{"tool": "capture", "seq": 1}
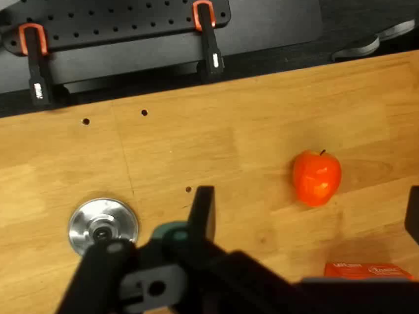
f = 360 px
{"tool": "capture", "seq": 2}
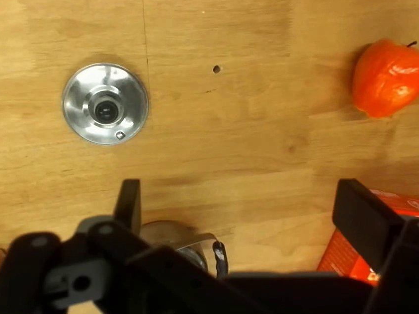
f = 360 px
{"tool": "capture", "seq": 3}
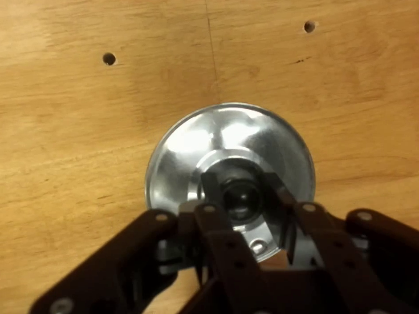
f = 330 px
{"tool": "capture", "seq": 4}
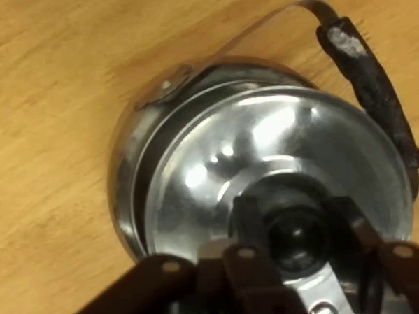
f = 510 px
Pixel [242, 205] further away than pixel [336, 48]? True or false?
False.
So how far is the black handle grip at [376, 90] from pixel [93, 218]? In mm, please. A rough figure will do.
155
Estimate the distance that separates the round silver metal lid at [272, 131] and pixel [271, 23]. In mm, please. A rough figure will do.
113
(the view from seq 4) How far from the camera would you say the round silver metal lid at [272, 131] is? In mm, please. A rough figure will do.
171
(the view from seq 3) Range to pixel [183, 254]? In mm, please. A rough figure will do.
118
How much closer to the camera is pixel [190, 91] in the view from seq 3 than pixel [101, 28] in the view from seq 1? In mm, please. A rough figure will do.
251
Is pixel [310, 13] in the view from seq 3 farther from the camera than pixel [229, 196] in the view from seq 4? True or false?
True.
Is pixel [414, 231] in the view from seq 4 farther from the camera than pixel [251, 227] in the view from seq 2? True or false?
False.
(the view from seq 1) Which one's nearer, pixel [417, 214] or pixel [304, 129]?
pixel [417, 214]
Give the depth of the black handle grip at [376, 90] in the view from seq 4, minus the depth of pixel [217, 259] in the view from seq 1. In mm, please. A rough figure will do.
109
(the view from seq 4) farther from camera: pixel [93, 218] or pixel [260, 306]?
pixel [93, 218]
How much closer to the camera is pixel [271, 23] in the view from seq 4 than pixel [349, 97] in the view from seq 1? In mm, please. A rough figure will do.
312
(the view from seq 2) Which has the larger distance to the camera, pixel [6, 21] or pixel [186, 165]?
pixel [186, 165]
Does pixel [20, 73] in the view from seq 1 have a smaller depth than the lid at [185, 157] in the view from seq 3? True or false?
False.
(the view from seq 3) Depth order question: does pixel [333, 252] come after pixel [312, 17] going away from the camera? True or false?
False.
